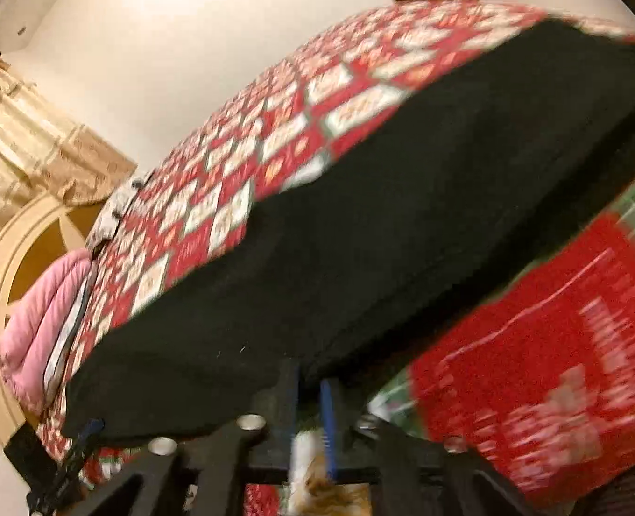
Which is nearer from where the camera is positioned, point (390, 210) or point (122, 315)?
point (390, 210)

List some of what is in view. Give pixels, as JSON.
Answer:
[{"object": "pants", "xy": [394, 231]}]

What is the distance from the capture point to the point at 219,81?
75.97 inches

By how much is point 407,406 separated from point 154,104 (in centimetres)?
267.5

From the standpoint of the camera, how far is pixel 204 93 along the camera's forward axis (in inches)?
77.51

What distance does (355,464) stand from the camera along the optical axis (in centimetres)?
5.9

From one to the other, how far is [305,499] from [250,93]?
114.5 centimetres

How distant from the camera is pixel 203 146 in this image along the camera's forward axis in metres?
0.770

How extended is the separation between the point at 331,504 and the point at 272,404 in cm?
6.2

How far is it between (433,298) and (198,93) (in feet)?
8.331

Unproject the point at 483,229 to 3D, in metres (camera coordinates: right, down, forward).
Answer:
(0.060, -0.012, 0.092)

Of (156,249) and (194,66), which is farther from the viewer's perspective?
(194,66)

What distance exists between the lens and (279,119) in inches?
17.57

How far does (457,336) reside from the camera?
8.6 cm

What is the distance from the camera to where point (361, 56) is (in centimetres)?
44.2

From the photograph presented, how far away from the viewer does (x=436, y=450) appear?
5.9 centimetres

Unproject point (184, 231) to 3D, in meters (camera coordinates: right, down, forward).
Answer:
(-0.203, -0.044, 0.407)

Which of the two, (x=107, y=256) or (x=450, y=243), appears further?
(x=107, y=256)
